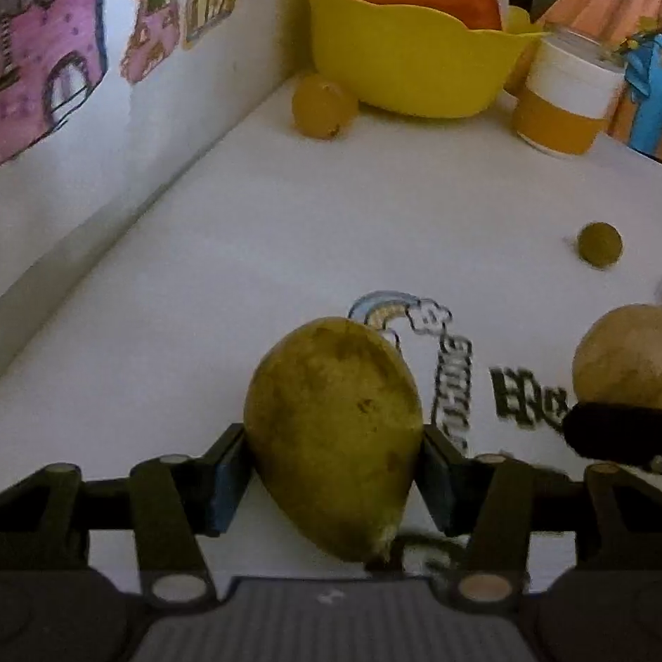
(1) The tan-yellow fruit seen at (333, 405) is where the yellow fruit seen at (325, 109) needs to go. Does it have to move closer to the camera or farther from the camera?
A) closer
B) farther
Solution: A
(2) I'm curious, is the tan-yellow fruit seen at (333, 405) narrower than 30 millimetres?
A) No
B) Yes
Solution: A
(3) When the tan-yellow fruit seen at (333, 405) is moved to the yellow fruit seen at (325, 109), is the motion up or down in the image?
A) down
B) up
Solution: B
